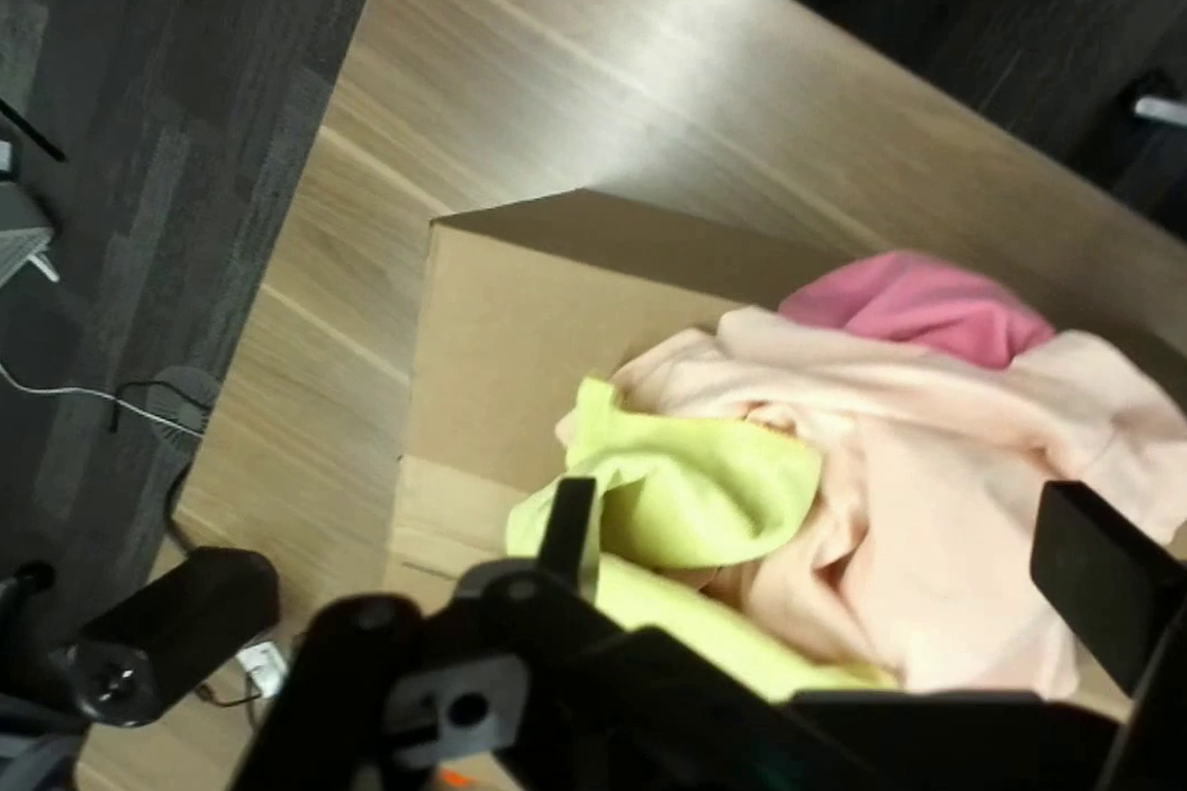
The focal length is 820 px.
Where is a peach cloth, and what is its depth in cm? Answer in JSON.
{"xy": [892, 590], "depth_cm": 35.0}
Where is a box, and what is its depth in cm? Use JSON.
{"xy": [573, 275], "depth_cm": 42.9}
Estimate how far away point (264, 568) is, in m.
0.871
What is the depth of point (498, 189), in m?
0.697
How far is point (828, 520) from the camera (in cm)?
34.9
